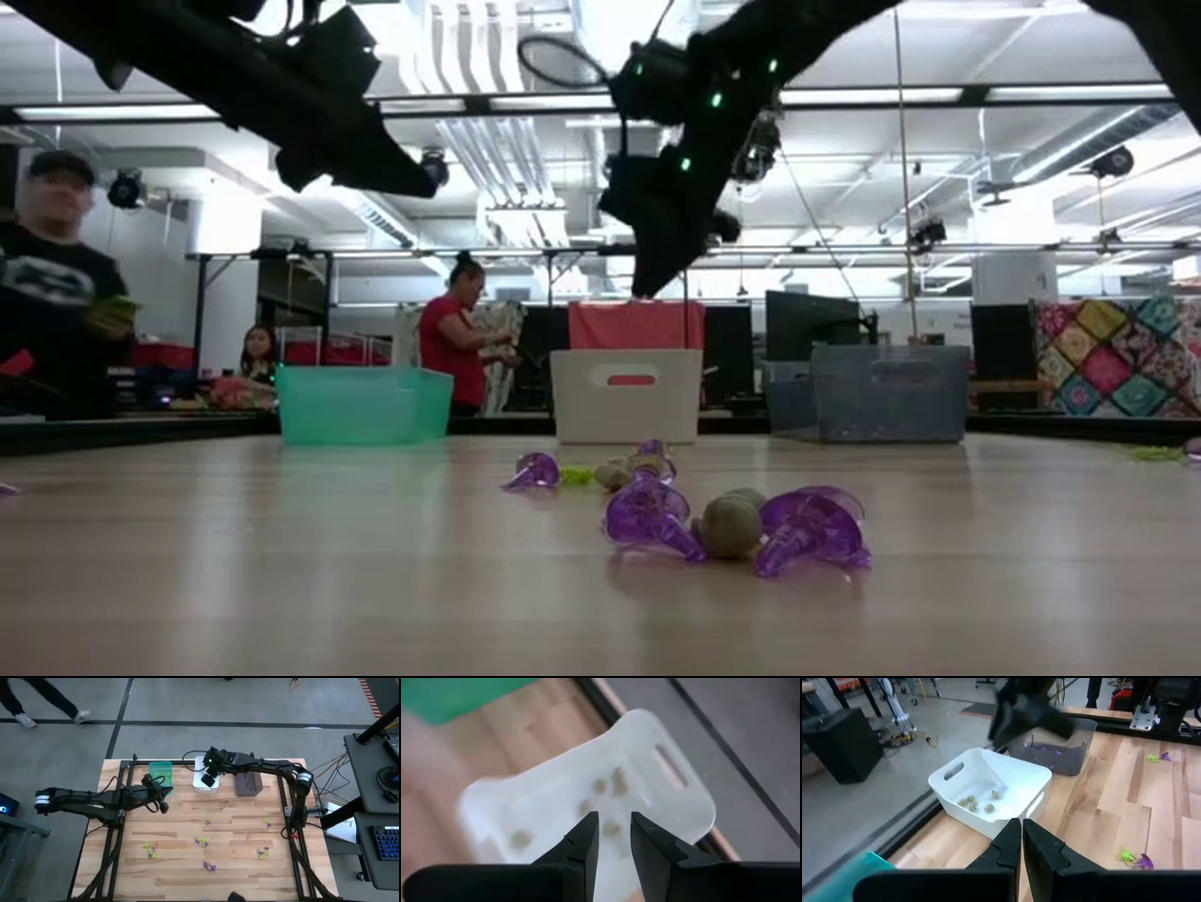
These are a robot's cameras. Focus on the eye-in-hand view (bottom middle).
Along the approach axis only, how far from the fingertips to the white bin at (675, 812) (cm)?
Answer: That'd be 11.0 cm.
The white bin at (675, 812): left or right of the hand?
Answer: I'd say right.
